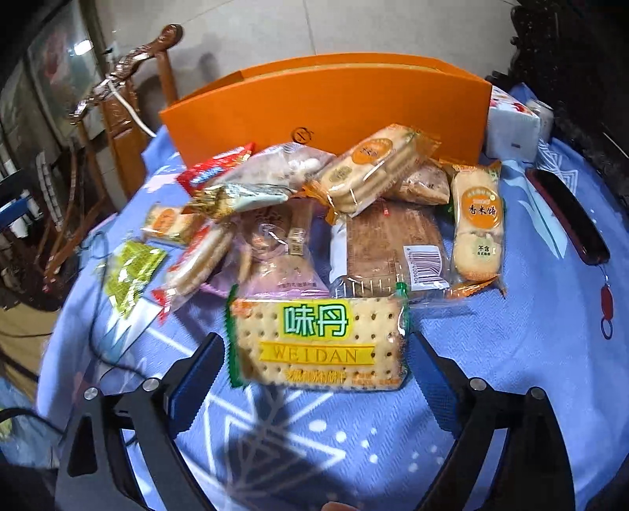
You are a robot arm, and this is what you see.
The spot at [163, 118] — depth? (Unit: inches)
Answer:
7.6 inches
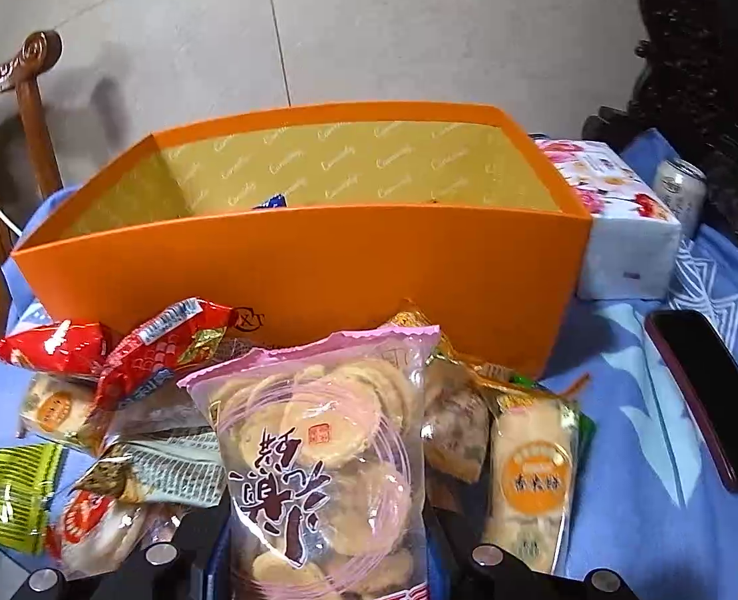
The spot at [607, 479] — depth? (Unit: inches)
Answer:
7.0 inches
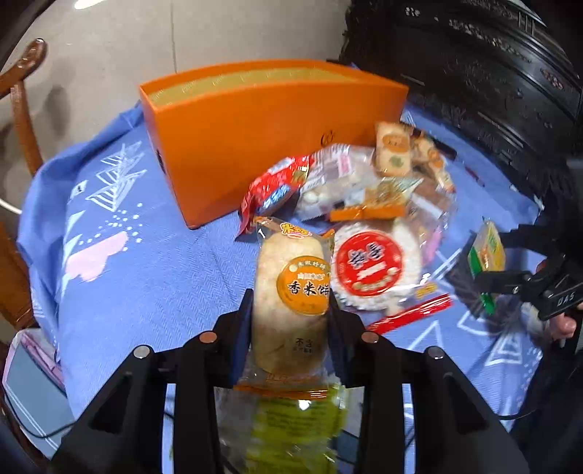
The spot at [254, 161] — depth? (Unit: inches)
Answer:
7.3 inches
